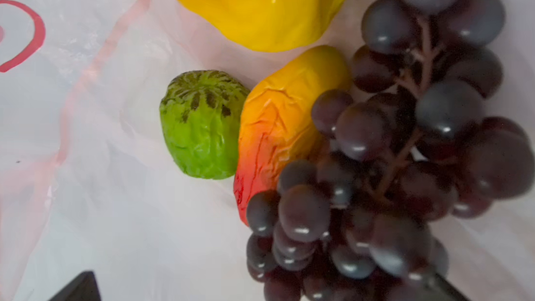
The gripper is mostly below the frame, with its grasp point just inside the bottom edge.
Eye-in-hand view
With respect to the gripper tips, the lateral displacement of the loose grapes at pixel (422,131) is 6 centimeters right.
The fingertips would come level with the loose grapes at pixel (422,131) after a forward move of 3 centimeters.
